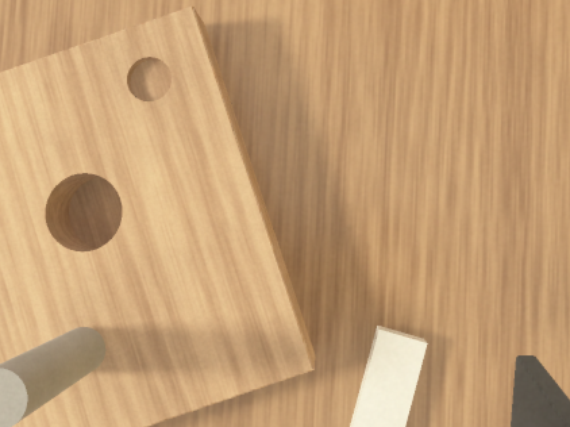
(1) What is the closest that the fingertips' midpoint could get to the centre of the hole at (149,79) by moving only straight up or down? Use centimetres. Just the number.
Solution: 8.4
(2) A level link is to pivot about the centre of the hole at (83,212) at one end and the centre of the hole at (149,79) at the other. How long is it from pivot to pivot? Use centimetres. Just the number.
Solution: 4.6
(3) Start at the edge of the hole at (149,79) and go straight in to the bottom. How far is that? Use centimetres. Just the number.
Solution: 0.4
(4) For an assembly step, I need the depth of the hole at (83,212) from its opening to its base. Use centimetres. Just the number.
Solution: 1.9
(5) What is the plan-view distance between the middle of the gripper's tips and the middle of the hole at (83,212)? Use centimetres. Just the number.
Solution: 6.9
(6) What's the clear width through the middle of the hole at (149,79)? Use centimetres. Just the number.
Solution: 1.4
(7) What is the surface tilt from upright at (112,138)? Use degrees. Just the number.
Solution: 90
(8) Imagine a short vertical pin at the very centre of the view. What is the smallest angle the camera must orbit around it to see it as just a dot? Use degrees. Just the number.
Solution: 4
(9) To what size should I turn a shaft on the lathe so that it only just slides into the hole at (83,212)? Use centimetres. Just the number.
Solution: 2.4
